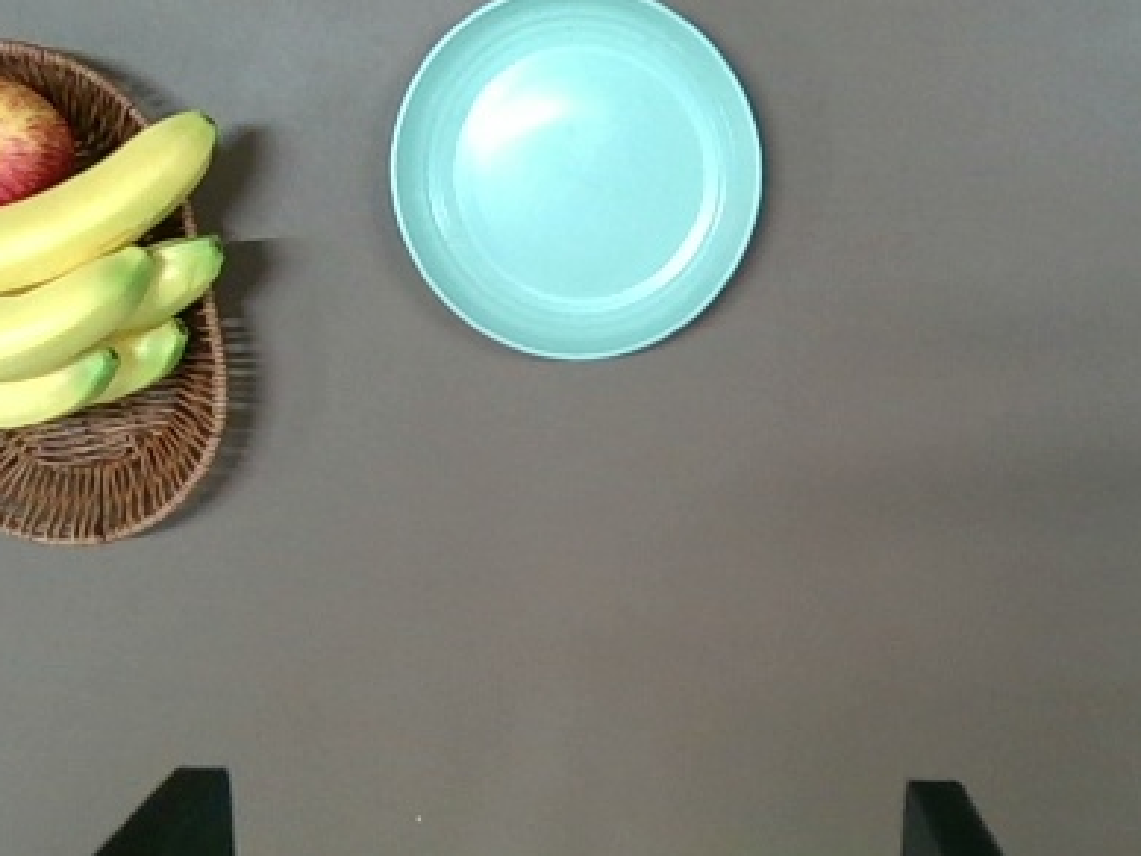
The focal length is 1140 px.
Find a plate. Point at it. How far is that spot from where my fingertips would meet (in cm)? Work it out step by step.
Where the fingertips would meet: pixel (569, 843), depth ~ 16.4 cm
Plate: pixel (574, 169), depth ~ 63.0 cm
Ahead = object depth - fingertip depth = 63.0 - 16.4 = 46.6 cm
Right of the fingertips ~ -2.6 cm
Down from the fingertips ~ -19.7 cm
Distance = sqrt(ahead**2 + right**2 + down**2) = sqrt(46.6**2 + (-2.6)**2 + (-19.7)**2) = 50.7 cm
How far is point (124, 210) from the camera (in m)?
0.570
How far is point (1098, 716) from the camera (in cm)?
70.1
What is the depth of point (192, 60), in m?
0.625
